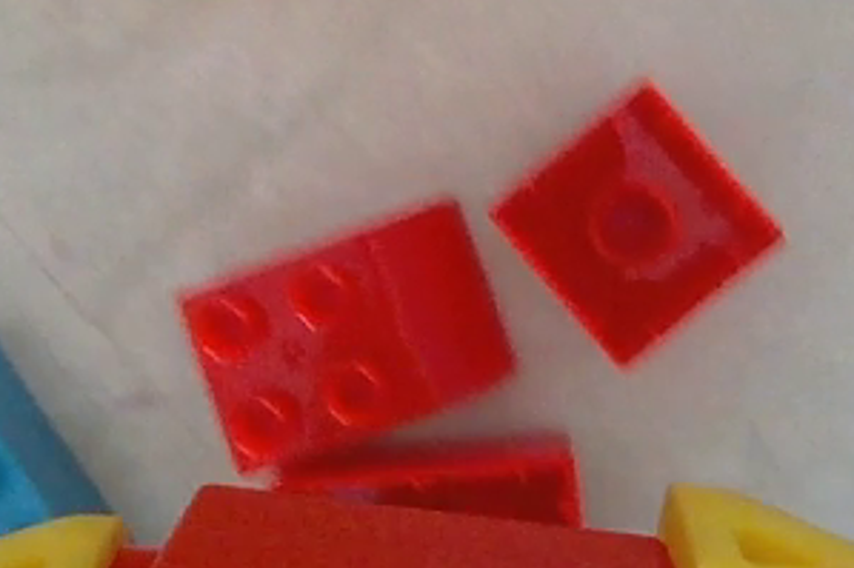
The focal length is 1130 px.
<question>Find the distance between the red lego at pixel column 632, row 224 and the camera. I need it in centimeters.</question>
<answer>Approximately 16.8 cm.</answer>
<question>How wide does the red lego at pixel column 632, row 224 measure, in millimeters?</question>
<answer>I'd say 31 mm.</answer>
